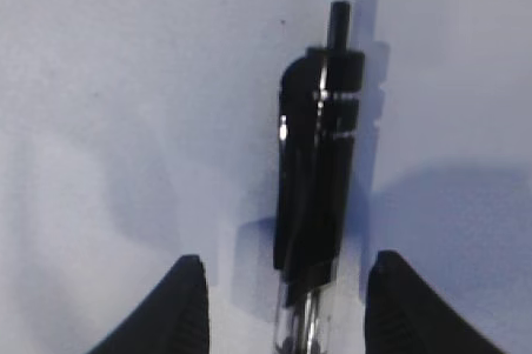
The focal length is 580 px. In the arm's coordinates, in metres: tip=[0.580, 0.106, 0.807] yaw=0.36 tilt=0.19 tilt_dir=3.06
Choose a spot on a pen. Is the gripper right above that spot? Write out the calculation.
Pen: pixel (321, 86)
Going straight down, the gripper lands at: (282, 270)
Offset right in the picture: about 0.007 m
Offset up in the picture: about 0.039 m
Picture right, in the arm's axes = (cos(yaw), sin(yaw)) = (cos(0.36), sin(0.36)) = (0.936, 0.352)
Picture up, in the arm's axes = (-sin(yaw), cos(yaw)) = (-0.352, 0.936)
Move = offset right * picture right + offset up * picture up = 0.007 * (0.936, 0.352) + 0.039 * (-0.352, 0.936) = (-0.007, 0.039) m
New position = tip + move = (0.580, 0.106) + (-0.007, 0.039) = (0.573, 0.145) m
Distance to move = sqrt((-0.007)^2 + 0.039^2) = 0.040 m
Lined up (within 0.02 m)? 0.040 >= 0.02, so no
